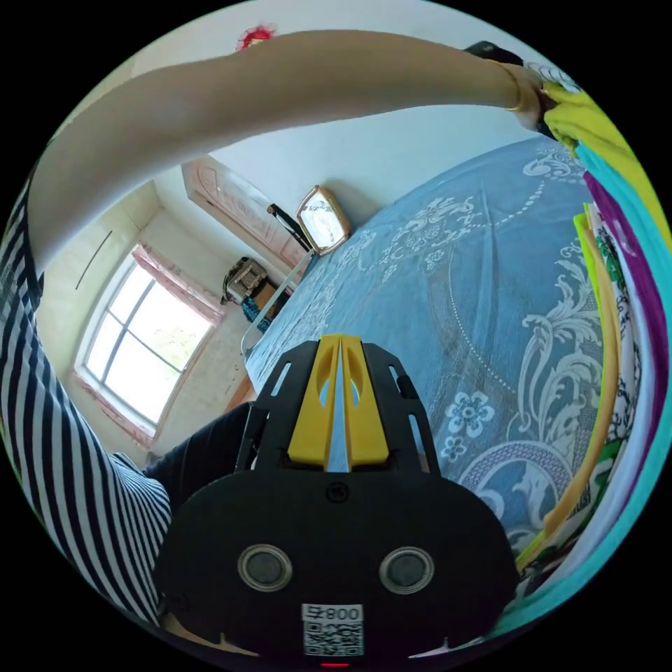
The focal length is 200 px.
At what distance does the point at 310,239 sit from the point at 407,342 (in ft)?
4.483

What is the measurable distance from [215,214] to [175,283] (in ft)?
5.547

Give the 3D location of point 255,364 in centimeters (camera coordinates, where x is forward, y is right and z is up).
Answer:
(90.9, -41.6, -11.4)

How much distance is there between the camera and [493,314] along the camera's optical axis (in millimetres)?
167

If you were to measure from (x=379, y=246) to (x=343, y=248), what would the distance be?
476 mm

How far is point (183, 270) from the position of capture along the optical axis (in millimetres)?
2810

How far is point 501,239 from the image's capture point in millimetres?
205

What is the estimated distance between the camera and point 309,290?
3.218 feet

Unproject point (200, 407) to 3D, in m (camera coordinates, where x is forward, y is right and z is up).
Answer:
(3.025, -2.620, -1.240)

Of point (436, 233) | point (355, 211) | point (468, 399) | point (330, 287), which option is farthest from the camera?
point (355, 211)

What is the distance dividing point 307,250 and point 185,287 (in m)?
2.735

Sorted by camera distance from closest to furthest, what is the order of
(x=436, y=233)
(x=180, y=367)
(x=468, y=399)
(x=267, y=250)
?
(x=468, y=399) < (x=436, y=233) < (x=267, y=250) < (x=180, y=367)

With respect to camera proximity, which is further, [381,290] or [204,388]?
[204,388]

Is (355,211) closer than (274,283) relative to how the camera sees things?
Yes

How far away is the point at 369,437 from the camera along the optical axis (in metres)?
0.065

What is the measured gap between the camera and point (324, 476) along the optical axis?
0.158 feet

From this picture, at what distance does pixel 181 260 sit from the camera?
9.067 feet

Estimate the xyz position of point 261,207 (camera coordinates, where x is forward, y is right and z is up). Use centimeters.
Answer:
(160.2, -78.0, 132.9)

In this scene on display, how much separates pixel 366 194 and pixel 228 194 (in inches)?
68.74

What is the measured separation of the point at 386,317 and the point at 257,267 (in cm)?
281.9

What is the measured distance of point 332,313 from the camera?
54.4 centimetres

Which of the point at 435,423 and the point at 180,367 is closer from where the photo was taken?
the point at 435,423

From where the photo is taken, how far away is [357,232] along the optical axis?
1000 mm
